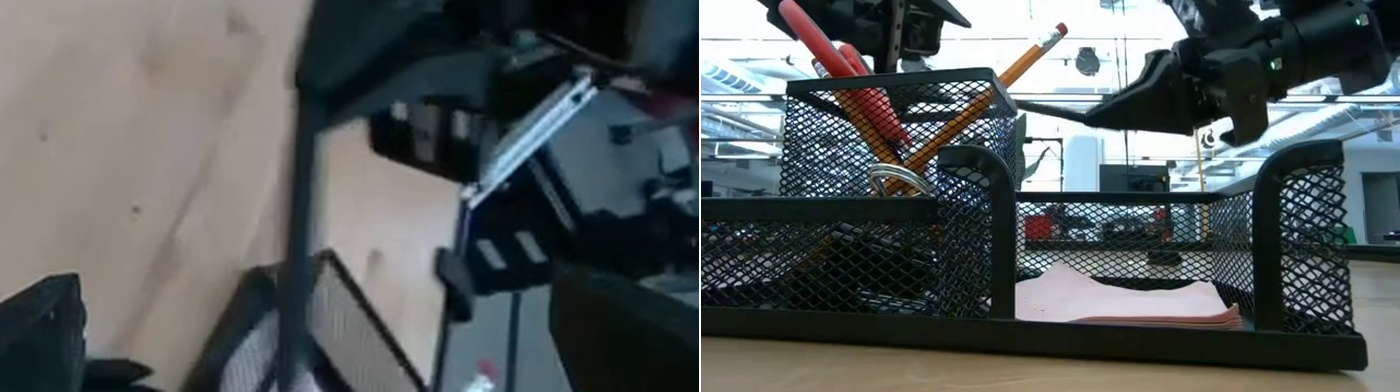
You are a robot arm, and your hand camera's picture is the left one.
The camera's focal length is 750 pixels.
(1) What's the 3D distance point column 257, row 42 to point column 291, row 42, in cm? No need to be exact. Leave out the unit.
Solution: 4
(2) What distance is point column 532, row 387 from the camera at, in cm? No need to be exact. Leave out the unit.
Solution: 289
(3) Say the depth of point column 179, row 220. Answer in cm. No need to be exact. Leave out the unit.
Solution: 35
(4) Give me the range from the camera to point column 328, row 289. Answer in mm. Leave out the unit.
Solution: 368
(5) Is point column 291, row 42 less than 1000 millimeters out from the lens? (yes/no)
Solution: Yes.
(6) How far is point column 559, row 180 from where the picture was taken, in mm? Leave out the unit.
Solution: 809
